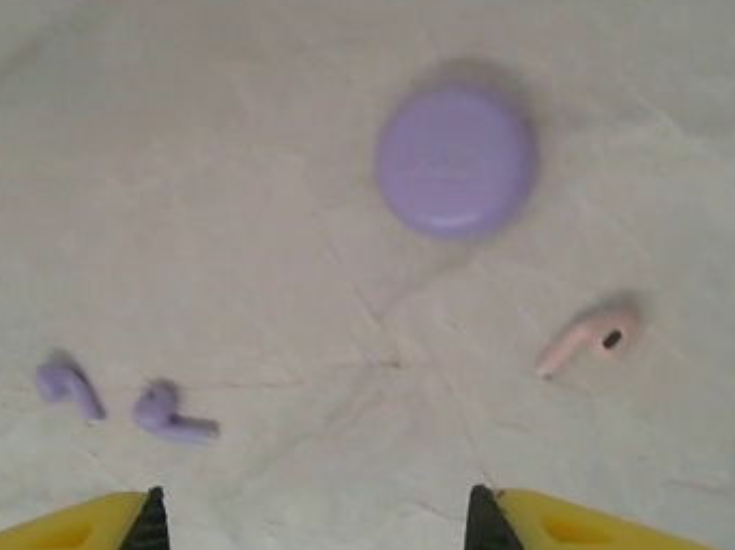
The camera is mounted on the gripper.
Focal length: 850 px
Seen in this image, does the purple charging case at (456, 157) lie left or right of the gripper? right
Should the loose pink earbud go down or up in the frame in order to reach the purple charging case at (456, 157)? up
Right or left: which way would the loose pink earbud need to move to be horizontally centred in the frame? left
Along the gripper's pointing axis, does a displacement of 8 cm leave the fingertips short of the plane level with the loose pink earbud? yes
